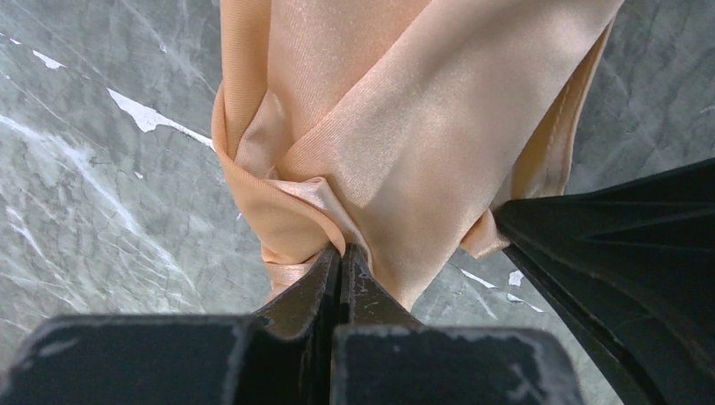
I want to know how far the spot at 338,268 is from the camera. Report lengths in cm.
11.6 cm
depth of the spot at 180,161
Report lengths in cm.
15.3 cm
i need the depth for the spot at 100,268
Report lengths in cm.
18.2 cm
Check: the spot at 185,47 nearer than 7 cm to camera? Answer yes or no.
No
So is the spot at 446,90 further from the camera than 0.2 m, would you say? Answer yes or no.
No
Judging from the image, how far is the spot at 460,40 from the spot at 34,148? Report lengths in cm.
17.4 cm
